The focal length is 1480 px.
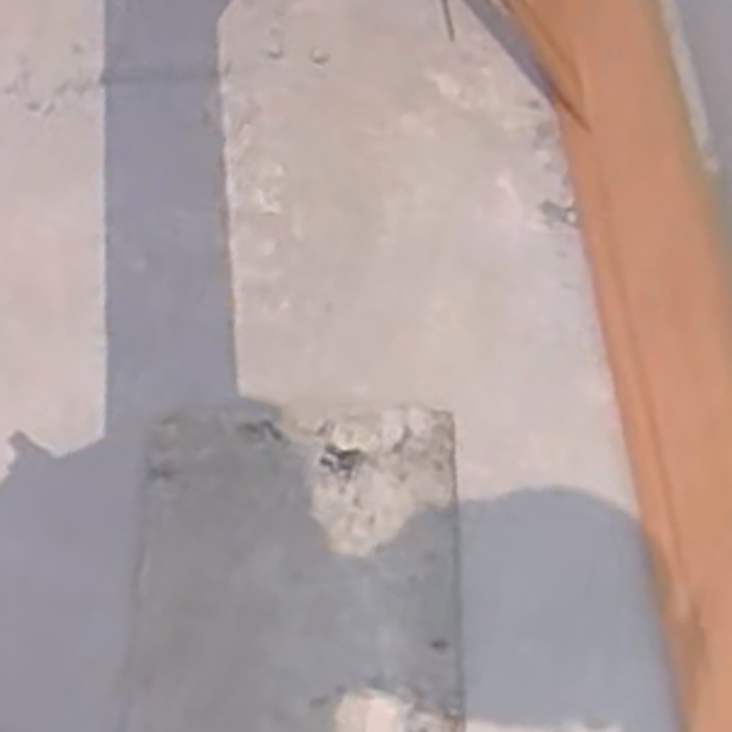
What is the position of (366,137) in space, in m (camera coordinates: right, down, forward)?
(0.000, -0.205, 1.314)

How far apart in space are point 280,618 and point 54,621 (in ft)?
0.567

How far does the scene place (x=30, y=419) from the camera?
123.2 cm

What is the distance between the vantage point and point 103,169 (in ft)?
4.337

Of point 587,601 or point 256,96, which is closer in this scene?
point 587,601

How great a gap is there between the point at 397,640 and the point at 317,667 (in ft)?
0.201

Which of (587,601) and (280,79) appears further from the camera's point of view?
(280,79)

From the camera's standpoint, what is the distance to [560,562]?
112.3 cm

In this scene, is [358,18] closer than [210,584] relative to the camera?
No

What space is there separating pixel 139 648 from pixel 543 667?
29.8 centimetres

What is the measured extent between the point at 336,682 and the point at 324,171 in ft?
1.475

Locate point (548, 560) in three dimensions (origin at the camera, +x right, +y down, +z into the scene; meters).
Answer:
(0.136, 0.143, 1.126)

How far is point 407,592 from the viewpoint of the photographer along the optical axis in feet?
3.707

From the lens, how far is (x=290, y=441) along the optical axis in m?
1.189

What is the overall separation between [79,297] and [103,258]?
0.131 feet

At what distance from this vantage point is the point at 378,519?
115.8 cm

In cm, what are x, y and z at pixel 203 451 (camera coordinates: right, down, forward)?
(-12.9, 6.6, 119.0)

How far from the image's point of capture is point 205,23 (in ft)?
4.543

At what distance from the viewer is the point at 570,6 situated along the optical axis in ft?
4.496

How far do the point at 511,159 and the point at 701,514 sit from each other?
0.383m

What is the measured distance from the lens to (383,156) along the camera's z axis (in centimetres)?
130.2
